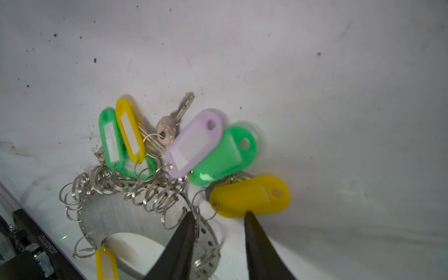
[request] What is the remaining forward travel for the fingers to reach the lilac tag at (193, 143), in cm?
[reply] 2.1 cm
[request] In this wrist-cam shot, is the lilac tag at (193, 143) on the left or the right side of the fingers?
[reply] left
